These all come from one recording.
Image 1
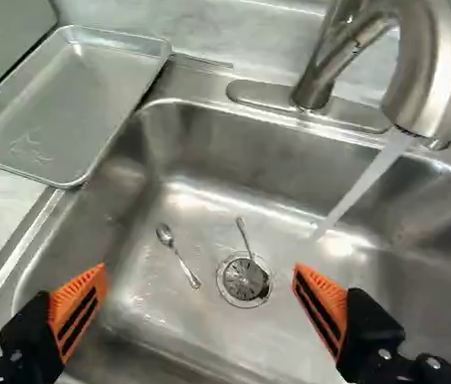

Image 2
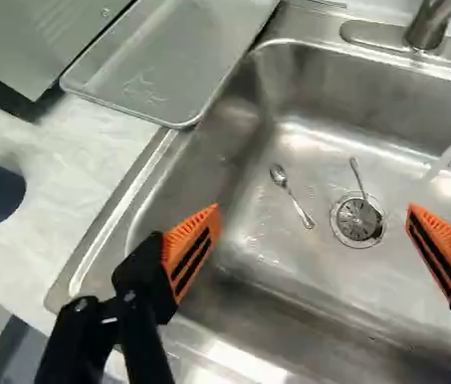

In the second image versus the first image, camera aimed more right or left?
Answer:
left
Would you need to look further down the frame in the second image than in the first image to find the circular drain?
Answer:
no
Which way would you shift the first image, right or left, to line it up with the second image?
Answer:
right
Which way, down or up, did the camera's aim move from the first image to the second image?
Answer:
down
